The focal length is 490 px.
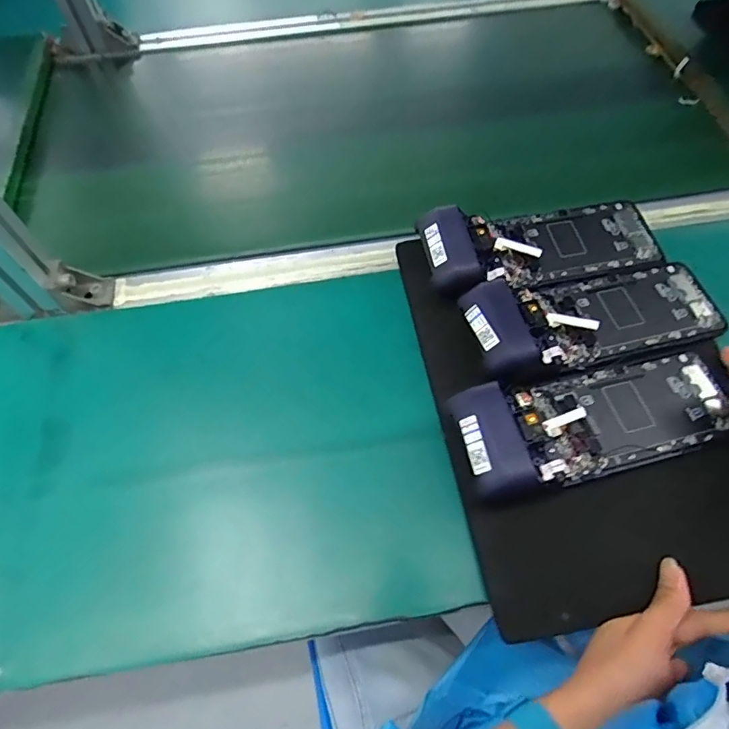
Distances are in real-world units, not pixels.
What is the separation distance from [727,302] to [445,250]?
0.262 meters

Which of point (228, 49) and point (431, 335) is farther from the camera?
point (228, 49)

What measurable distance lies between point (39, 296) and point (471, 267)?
1.239 feet

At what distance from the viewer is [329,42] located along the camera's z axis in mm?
664

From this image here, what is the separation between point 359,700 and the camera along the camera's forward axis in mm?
484

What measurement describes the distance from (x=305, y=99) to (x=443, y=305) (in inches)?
19.28

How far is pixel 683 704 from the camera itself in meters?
0.258

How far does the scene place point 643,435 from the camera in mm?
366

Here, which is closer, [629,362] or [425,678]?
[629,362]

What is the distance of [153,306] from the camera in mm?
467

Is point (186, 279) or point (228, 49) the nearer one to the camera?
point (186, 279)

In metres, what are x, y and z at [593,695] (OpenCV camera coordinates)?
(0.137, 0.199, 0.291)

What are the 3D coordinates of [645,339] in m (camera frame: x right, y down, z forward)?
(0.232, -0.020, 0.402)

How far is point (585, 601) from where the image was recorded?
32.9 centimetres

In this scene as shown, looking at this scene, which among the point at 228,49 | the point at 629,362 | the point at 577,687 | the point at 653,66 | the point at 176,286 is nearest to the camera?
the point at 577,687

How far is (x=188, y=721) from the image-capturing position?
0.894m

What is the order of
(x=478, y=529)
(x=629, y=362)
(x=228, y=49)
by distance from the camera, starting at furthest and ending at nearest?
1. (x=228, y=49)
2. (x=629, y=362)
3. (x=478, y=529)

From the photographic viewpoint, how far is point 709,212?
48.3 cm

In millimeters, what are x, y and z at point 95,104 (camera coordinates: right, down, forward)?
(-380, -366, 686)

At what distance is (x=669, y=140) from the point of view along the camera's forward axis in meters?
0.535

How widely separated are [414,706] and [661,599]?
0.271 meters

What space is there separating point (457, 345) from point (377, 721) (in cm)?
37.0

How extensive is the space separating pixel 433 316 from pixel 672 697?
0.290 m
